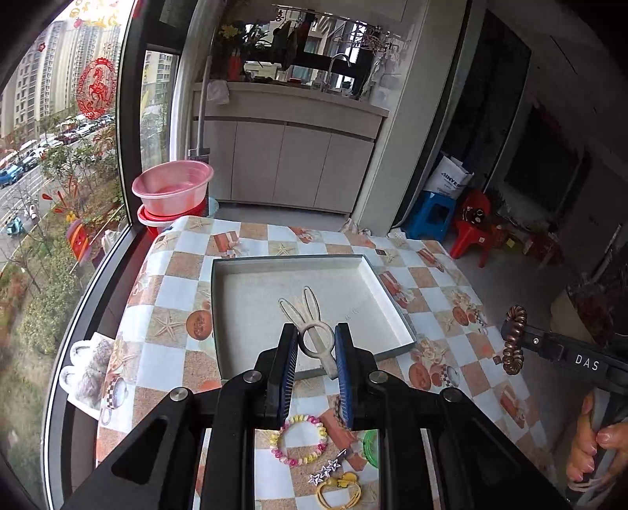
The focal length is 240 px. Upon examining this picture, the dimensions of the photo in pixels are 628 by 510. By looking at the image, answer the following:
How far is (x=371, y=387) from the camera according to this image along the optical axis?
0.071 m

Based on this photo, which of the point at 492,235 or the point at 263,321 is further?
the point at 492,235

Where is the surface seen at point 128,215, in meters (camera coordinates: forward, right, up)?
(0.938, -0.958, 0.268)

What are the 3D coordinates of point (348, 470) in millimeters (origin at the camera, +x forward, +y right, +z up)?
(215, 39, -243)

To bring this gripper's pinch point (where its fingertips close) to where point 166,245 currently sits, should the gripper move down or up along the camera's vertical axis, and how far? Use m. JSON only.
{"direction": "up", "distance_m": 0.079}

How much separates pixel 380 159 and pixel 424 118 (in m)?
0.404

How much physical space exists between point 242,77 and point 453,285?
62.30 inches

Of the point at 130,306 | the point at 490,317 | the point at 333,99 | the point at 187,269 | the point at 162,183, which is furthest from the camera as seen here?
the point at 333,99

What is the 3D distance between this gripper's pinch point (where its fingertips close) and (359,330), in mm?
268

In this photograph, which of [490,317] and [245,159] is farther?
[245,159]

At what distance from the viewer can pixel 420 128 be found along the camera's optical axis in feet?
3.964

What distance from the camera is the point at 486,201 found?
1.713m

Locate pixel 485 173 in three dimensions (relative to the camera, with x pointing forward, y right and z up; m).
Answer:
(1.816, 1.654, 0.930)

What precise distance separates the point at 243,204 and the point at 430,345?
1.556 metres

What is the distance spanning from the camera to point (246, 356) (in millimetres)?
303

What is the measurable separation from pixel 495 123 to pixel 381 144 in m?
1.351

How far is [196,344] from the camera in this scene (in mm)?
295

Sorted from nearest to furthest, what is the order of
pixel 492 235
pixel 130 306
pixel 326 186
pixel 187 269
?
pixel 130 306
pixel 187 269
pixel 326 186
pixel 492 235

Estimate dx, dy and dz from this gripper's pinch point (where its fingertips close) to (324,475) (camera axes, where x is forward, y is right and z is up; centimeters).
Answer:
(7.1, 0.9, -20.2)

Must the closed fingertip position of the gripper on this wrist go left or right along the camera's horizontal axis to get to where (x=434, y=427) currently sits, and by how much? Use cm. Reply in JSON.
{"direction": "right", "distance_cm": 3.7}

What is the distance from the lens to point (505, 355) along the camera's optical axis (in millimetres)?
145

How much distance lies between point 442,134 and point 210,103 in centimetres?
142.1

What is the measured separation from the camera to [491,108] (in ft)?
4.457

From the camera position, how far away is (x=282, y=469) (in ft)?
0.668

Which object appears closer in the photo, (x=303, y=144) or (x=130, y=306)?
(x=130, y=306)

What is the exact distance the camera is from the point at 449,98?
1048 mm

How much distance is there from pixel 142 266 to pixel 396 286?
51.6cm
